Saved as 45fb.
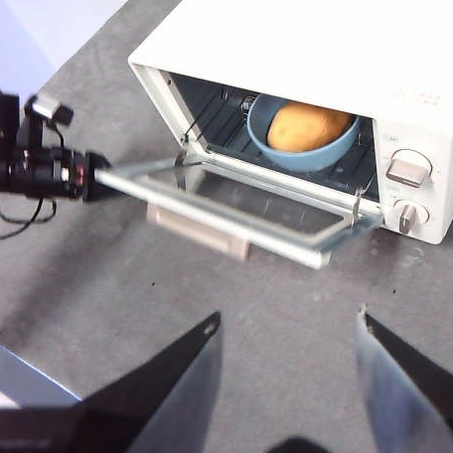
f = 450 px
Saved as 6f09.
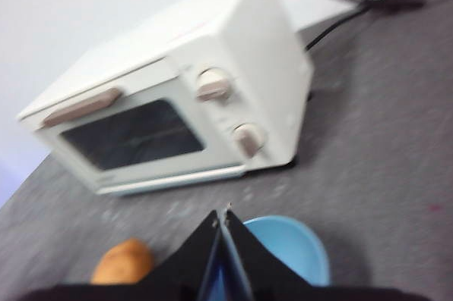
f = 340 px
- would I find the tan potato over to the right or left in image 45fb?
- Right
